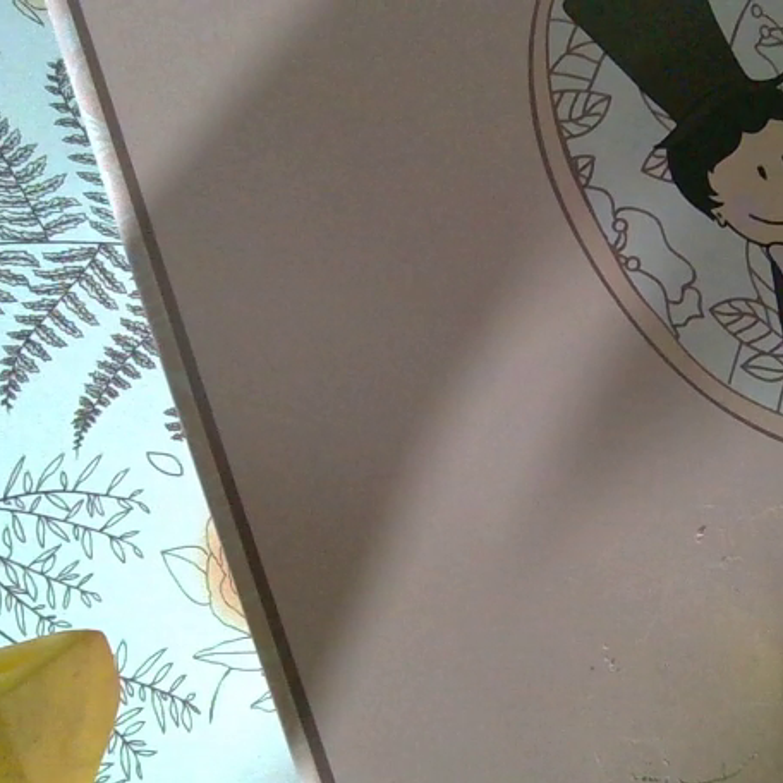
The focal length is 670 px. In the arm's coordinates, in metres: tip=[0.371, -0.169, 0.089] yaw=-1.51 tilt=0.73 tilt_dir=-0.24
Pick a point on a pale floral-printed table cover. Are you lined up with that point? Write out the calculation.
Pale floral-printed table cover: pixel (42, 502)
Where the gripper would land if lowered vertically: (448, 657)
Error right in the picture ~ -0.076 m
Error up in the picture ~ 0.029 m
Picture right, in the arm's axes = (cos(yaw), sin(yaw)) = (cos(-1.51), sin(-1.51)) = (0.061, -0.998)
Picture up, in the arm's axes = (-sin(yaw), cos(yaw)) = (0.998, 0.061)
Move = error right * picture right + error up * picture up = -0.076 * (0.061, -0.998) + 0.029 * (0.998, 0.061) = (0.024, 0.078) m
New position = tip + move = (0.371, -0.169) + (0.024, 0.078) = (0.395, -0.091) m
Length of the move = sqrt(0.024**2 + 0.078**2) = 0.082 m
Lined up (within 0.02 m)? 0.082 >= 0.02, so no
